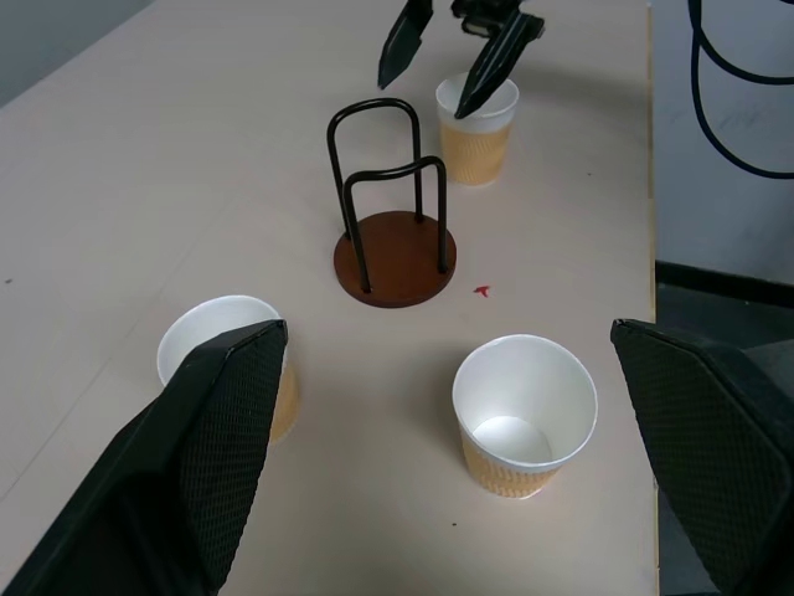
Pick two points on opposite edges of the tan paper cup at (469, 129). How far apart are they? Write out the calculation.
Real span ≈ 5.8 cm
Edge pixels: (441, 125), (507, 135)
Span in pixels = √((507 - 441)² + (135 - 125)²) = 67 px
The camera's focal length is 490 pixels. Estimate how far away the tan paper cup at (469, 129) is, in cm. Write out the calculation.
Depth = focal length · real span / span in pixels = 490 · 5.8 / 67 = 42.4 cm
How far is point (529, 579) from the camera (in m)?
0.270
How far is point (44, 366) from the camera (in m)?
0.379
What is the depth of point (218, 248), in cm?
43.9
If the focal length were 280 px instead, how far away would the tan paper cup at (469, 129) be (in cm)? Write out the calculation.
Depth = focal length · real span / span in pixels = 280 · 5.8 / 67 = 24.2 cm
